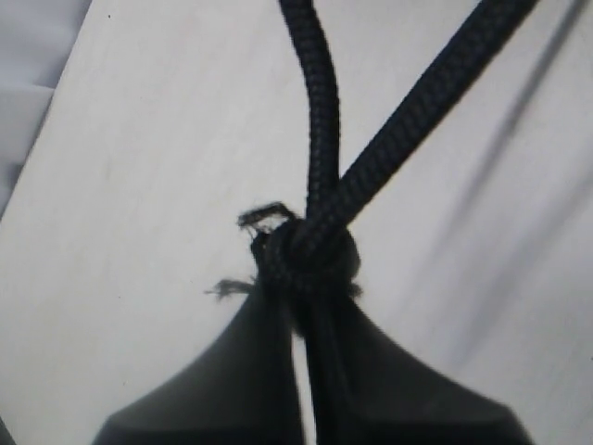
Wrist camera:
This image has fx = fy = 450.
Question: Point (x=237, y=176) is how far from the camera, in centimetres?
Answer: 30.2 centimetres

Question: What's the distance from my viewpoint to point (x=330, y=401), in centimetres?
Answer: 6.0 centimetres

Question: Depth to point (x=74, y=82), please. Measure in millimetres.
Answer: 417 millimetres

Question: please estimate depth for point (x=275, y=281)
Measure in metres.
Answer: 0.106 metres

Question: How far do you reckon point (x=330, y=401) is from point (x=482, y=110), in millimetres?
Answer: 199 millimetres

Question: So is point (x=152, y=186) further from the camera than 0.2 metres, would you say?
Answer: yes

